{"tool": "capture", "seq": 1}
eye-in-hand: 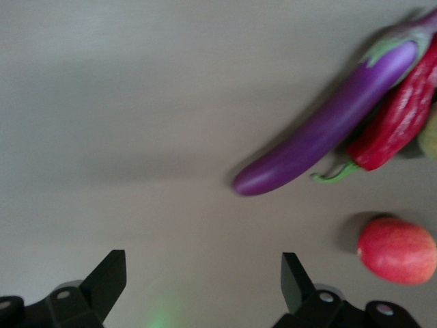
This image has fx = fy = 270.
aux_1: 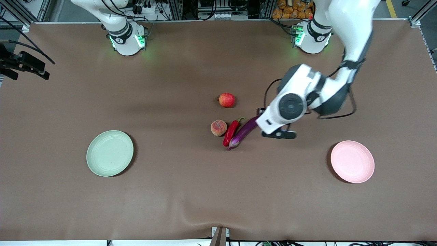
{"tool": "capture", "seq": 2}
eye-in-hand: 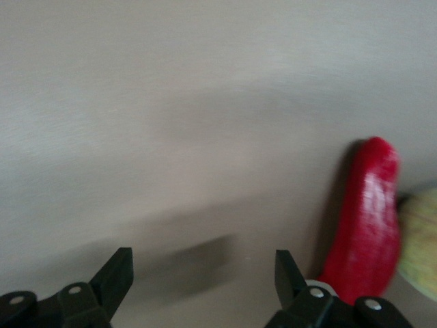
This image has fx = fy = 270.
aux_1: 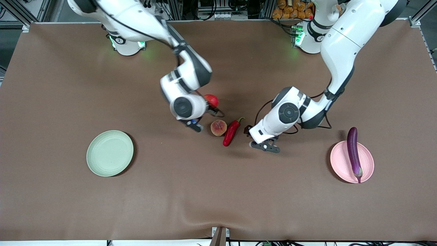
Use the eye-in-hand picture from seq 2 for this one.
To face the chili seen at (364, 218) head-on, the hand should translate 107 mm to the right and 26 mm up.
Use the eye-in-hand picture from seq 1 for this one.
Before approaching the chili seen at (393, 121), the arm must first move 172 mm to the right and 97 mm up.
